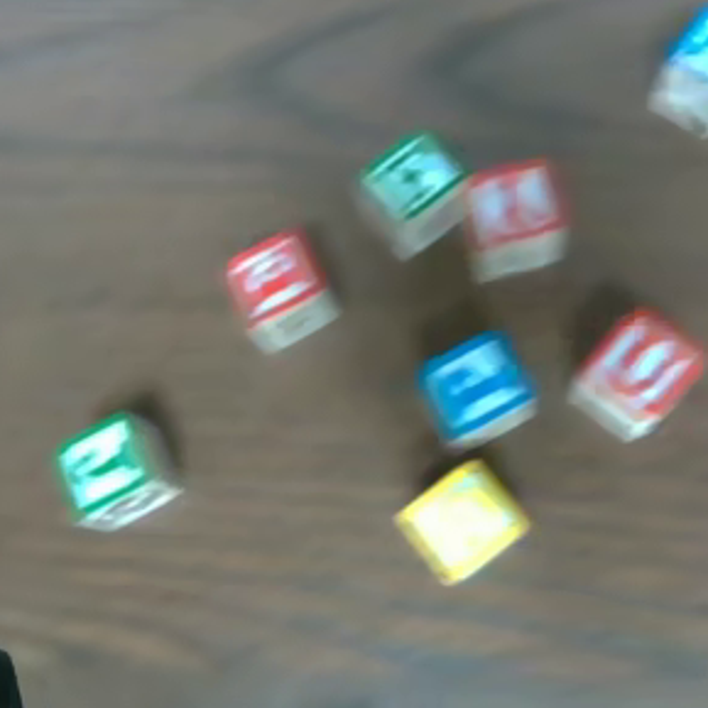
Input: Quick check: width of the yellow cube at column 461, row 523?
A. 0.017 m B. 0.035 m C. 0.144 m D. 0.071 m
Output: B.
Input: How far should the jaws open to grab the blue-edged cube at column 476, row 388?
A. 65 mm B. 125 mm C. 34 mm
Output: C.
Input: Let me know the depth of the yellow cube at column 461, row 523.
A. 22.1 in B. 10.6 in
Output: B.
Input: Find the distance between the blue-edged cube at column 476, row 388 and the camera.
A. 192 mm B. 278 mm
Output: B.
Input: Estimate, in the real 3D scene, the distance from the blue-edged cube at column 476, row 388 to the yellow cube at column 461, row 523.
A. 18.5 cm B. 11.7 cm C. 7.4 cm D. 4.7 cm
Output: D.
